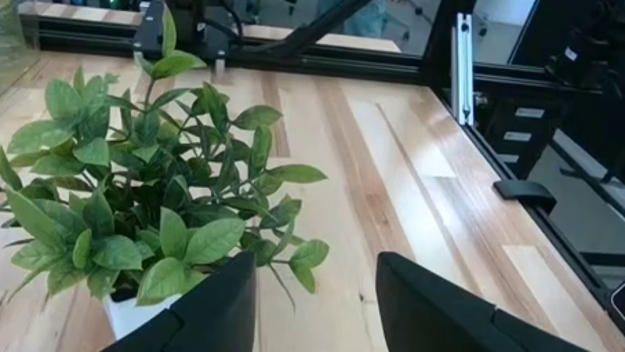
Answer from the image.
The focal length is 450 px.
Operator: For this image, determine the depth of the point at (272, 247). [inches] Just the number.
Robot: 9.4
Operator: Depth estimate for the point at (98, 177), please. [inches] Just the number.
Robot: 7.2
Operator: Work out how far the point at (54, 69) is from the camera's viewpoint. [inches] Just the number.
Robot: 20.4
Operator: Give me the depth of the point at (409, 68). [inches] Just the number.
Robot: 26.1
